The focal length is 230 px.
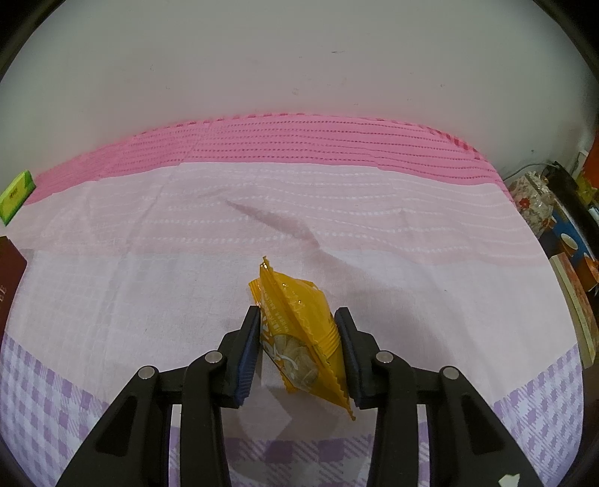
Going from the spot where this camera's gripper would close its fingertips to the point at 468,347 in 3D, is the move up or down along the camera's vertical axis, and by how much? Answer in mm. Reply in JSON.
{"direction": "down", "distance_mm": 26}

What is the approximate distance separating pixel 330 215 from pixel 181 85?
33.4 cm

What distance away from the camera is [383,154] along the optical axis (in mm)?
269

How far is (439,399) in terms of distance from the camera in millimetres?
54

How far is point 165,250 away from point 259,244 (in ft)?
0.242

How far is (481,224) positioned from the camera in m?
0.200

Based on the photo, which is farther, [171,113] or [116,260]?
[171,113]

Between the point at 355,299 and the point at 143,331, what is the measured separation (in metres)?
0.136

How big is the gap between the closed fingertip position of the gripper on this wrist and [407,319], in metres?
0.069

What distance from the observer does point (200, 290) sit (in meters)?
0.138

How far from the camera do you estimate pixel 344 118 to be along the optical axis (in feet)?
1.033

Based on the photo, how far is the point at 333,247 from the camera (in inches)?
6.52

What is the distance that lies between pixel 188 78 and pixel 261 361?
1.313 ft

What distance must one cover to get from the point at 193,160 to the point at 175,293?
18.2 cm

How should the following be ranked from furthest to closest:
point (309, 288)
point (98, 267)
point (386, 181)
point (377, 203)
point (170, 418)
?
point (386, 181), point (377, 203), point (98, 267), point (309, 288), point (170, 418)

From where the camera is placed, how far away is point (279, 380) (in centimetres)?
10.7

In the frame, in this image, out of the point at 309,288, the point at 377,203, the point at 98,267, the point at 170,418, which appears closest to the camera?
the point at 170,418

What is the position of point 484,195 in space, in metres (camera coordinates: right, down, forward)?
(0.264, -0.084, 0.239)

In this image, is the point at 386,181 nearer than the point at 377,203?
No

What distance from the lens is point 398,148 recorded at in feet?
0.922

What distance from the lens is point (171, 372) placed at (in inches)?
2.73

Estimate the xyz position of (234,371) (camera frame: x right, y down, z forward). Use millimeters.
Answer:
(-21, 39, 69)

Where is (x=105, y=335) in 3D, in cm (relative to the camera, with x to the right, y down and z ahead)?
(-12.8, 5.4, 10.9)

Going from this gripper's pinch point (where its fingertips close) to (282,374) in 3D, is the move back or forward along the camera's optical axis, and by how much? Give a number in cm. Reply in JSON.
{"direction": "back", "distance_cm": 3.2}

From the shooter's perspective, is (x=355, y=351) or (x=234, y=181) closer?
(x=355, y=351)

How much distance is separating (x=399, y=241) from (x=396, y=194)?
6.7cm

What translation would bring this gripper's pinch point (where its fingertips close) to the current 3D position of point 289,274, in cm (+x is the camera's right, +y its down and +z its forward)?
(-0.6, -2.4, 2.0)
